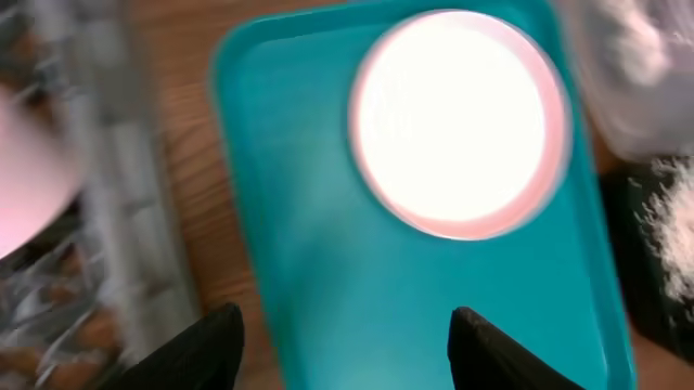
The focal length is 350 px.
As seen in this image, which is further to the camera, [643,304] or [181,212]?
[643,304]

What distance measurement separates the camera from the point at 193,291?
270 mm

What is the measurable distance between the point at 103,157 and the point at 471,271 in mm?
302

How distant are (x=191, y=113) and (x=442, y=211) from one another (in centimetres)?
21.6

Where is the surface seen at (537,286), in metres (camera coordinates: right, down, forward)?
(0.172, 0.082, 0.318)

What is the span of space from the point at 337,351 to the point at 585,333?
234mm

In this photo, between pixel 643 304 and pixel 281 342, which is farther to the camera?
pixel 643 304

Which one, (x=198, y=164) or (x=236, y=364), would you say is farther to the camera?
(x=198, y=164)

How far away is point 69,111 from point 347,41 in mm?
211

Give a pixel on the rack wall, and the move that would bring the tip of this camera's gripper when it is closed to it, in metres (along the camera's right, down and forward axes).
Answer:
(129,217), offset (-0.157, -0.018, 0.157)

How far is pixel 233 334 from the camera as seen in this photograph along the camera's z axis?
8.8cm

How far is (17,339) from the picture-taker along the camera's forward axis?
0.794ft

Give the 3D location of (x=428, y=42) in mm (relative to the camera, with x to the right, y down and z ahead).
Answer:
(66, -126, 287)

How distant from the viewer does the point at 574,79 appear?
31.3 centimetres

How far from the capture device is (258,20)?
26.5 centimetres

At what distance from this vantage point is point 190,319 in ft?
0.863

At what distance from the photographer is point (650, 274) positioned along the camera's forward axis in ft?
0.977

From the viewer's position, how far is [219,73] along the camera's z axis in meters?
0.264
